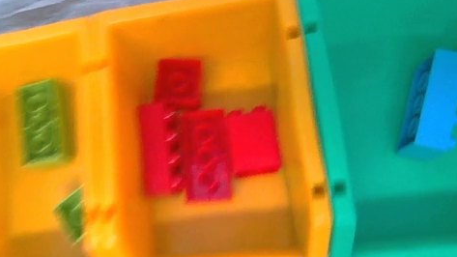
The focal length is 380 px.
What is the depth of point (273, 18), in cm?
22.6
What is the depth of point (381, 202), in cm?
25.6
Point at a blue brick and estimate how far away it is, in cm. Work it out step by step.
Position in the image: (437, 95)
Edge pixels: (424, 157), (448, 50)
Size in pixels = sqrt((448 - 424)^2 + (157 - 50)^2) = 110 px
Actual size ≈ 6.8 cm
Distance = focal length * actual size / size in pixels = 380 * 6.8 / 110 = 23.5 cm
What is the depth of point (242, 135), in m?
0.25
